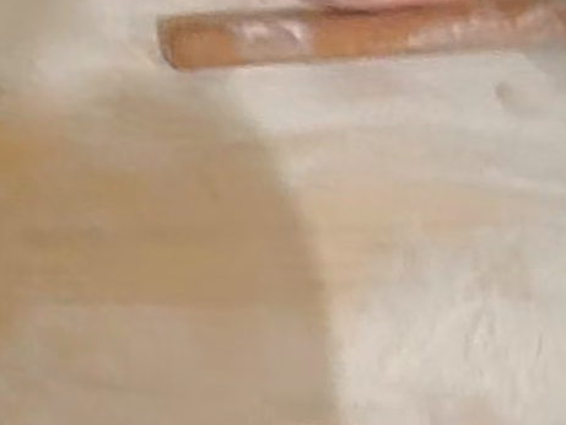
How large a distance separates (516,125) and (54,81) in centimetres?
30.8

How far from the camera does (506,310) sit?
0.59m

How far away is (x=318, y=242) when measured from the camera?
592mm

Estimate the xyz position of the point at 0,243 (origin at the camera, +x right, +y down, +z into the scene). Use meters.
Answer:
(-0.177, 0.021, 0.548)

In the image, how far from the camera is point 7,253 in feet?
1.79

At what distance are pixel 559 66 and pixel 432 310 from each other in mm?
187

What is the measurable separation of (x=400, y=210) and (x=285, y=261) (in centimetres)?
8.4

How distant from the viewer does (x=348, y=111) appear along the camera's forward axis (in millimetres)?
620

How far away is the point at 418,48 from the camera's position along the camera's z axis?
0.61 meters

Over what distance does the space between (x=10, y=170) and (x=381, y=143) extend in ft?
0.81

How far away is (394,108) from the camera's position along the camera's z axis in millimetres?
623

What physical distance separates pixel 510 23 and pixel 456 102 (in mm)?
62

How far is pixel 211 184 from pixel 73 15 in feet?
0.52

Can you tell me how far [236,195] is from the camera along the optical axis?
58.2 cm

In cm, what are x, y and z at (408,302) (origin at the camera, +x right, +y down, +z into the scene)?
(7.4, 5.4, 59.0)

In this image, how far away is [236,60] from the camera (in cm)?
59.7

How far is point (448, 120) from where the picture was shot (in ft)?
2.04

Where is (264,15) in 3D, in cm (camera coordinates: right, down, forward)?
(-1.3, -13.3, 60.2)
